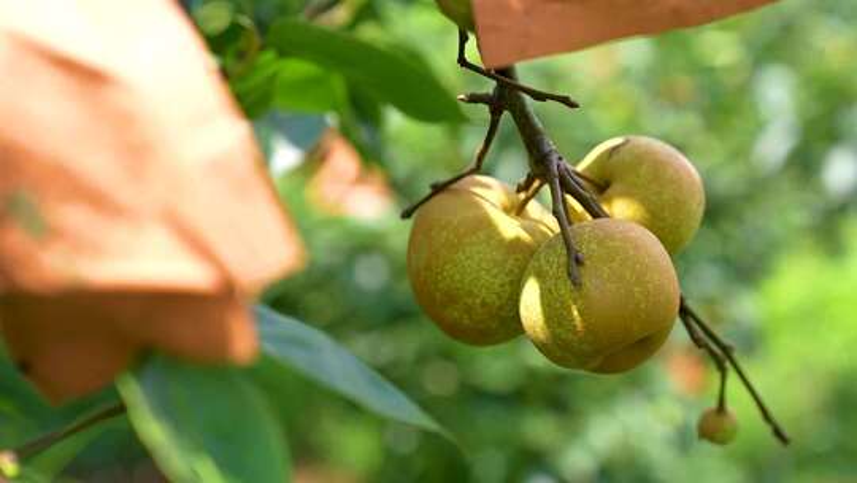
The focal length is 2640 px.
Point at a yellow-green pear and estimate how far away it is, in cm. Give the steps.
Location: (475, 258)
Opposite edges: (461, 340), (489, 178)
Apparent size = sqrt((489 - 461)**2 + (340 - 178)**2) = 164 px
Physical size ~ 7.1 cm
Distance = focal length * physical size / apparent size = 2640 * 7.1 / 164 = 114.3 cm
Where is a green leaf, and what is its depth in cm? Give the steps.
Location: (337, 369)
Opposite edges: (256, 316), (453, 439)
Apparent size = sqrt((453 - 256)**2 + (439 - 316)**2) = 232 px
Physical size ~ 8.9 cm
Distance = focal length * physical size / apparent size = 2640 * 8.9 / 232 = 101.3 cm
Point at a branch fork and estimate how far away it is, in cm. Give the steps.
Location: (576, 189)
Opposite edges: (459, 34), (786, 444)
Apparent size = sqrt((786 - 459)**2 + (444 - 34)**2) = 524 px
Physical size ~ 21.8 cm
Distance = focal length * physical size / apparent size = 2640 * 21.8 / 524 = 109.8 cm
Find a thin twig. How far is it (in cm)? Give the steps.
Location: (738, 372)
Opposite edges: (686, 304), (787, 444)
Apparent size = sqrt((787 - 686)**2 + (444 - 304)**2) = 173 px
Physical size ~ 7.9 cm
Distance = focal length * physical size / apparent size = 2640 * 7.9 / 173 = 120.6 cm
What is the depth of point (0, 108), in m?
0.756
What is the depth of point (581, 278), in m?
1.035
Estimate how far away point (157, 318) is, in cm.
75.4
